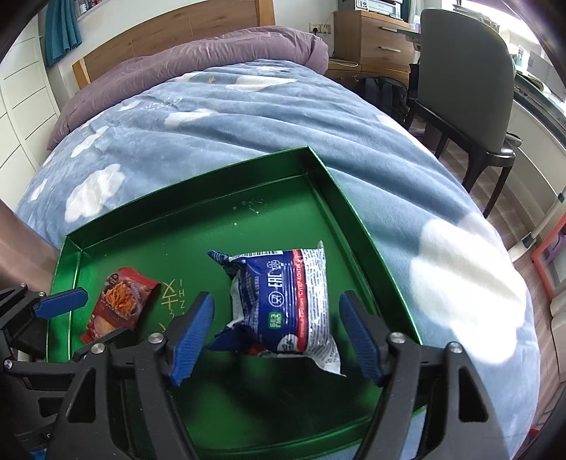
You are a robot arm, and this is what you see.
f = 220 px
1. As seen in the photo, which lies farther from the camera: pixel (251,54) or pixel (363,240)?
pixel (251,54)
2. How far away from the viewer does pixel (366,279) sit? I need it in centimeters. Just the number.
14.1
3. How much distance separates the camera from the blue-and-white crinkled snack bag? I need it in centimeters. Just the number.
10.2
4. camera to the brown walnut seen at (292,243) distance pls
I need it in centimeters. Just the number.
Not visible
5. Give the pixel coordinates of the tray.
(333,184)
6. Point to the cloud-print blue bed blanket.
(248,117)
